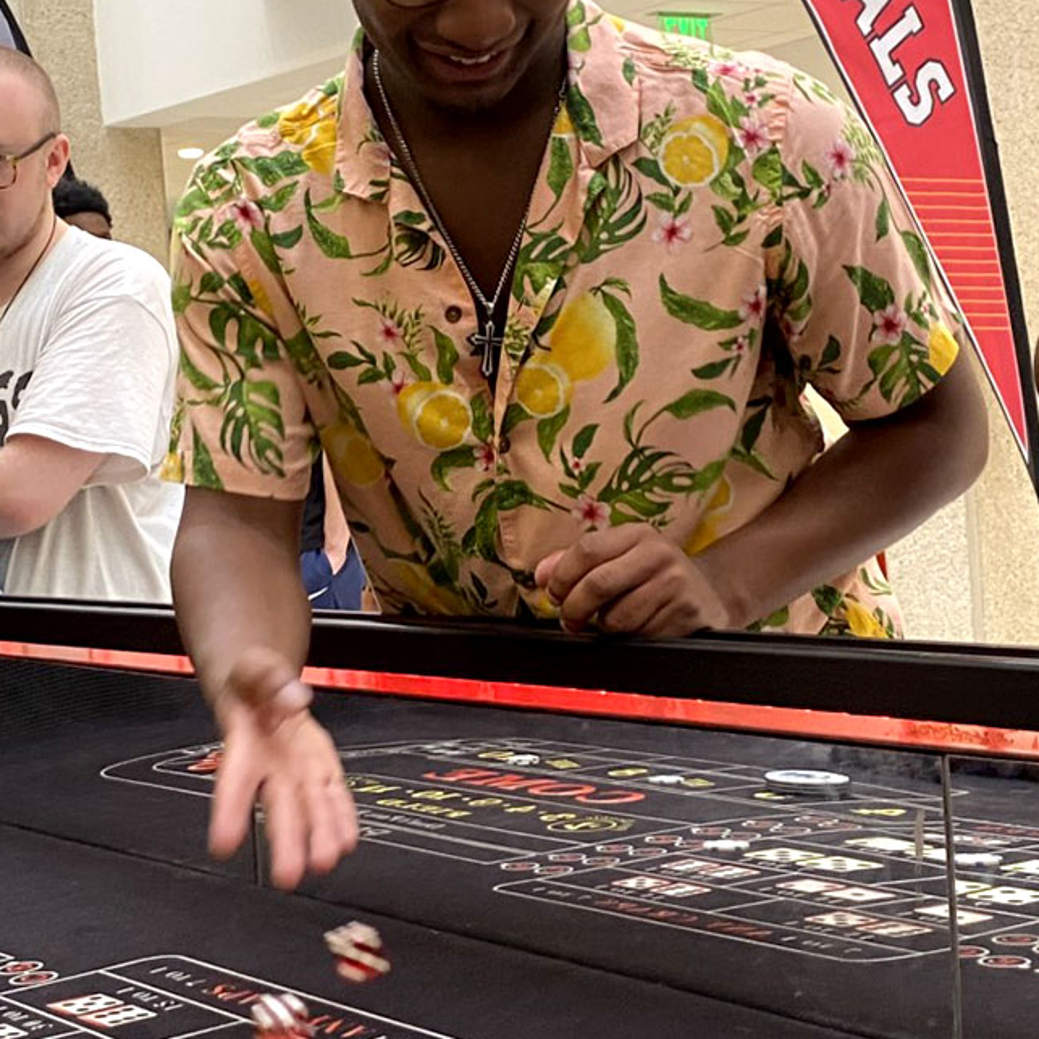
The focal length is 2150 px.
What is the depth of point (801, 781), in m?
1.320
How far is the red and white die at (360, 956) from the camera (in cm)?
148.2
